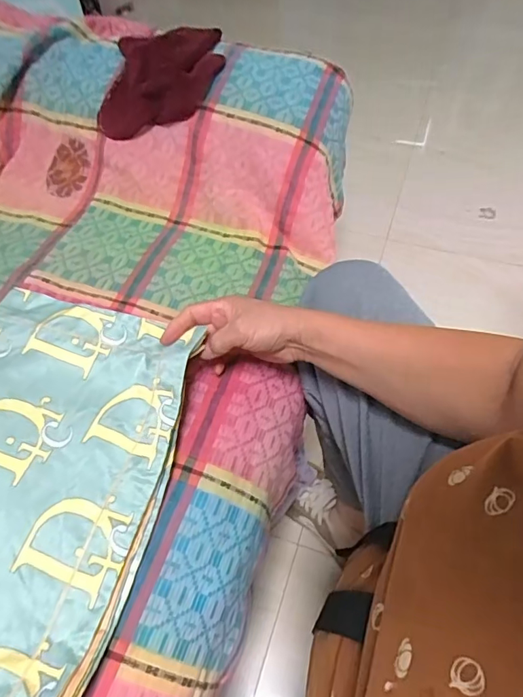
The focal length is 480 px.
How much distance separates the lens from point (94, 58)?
28.70 inches

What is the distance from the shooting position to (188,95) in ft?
2.208

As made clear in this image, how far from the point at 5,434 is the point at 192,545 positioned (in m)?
0.221

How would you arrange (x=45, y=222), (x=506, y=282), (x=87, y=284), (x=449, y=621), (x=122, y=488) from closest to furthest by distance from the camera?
1. (x=449, y=621)
2. (x=122, y=488)
3. (x=87, y=284)
4. (x=45, y=222)
5. (x=506, y=282)

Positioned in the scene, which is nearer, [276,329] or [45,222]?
[276,329]

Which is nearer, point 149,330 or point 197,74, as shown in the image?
point 149,330

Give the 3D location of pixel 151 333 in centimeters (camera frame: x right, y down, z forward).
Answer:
(-12.3, -1.7, 53.6)

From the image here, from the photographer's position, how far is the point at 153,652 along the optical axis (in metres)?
0.413

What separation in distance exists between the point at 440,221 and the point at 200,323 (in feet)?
3.199

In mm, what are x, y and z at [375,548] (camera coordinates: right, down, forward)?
(94, 165, 396)

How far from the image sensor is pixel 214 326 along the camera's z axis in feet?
1.678

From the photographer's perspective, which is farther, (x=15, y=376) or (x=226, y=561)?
(x=15, y=376)

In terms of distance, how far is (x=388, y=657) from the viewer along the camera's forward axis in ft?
0.825

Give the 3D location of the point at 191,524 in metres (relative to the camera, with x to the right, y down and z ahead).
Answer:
(-0.068, 0.171, 0.467)

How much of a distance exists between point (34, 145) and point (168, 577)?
65.3 centimetres

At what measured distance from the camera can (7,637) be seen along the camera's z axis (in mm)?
393

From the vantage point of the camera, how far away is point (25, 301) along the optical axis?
57.9 centimetres

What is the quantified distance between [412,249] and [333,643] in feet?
3.489

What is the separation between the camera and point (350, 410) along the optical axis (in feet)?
1.718

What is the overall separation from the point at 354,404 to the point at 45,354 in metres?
0.350

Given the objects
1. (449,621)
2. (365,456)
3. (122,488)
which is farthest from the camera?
(365,456)

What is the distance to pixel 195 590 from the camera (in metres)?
0.444

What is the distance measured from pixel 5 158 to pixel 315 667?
2.594ft
